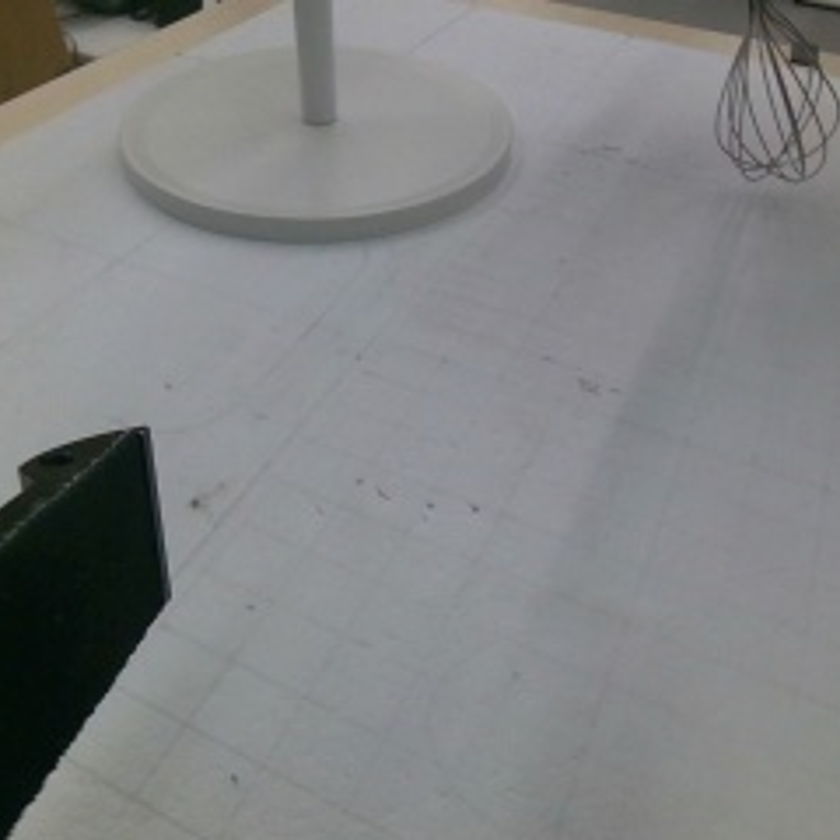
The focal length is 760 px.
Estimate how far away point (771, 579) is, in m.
0.235
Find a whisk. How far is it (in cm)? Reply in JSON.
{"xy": [778, 113], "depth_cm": 49.5}
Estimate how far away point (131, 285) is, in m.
0.324
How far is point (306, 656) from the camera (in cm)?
20.8
